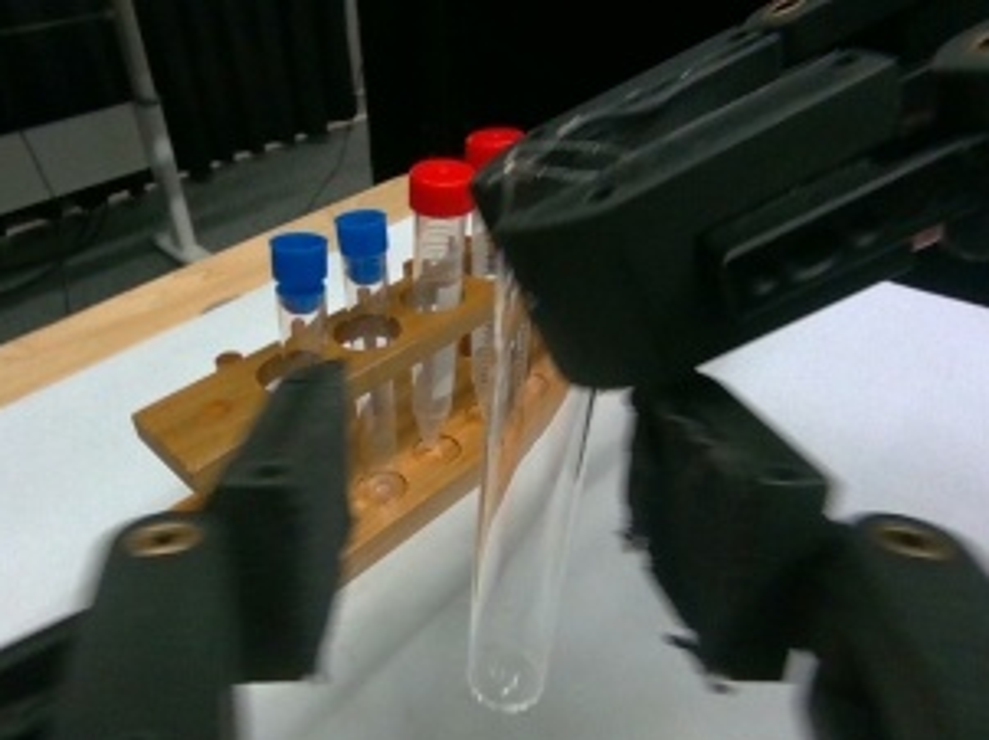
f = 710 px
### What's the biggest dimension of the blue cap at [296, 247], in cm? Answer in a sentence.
Taking its longest dimension, the blue cap at [296, 247] measures about 2.2 cm.

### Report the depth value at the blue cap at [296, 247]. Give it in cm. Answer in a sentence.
The blue cap at [296, 247] lies at roughly 19.7 cm from the camera.

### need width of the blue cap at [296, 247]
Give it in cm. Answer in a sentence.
The blue cap at [296, 247] has a width of 1.4 cm.

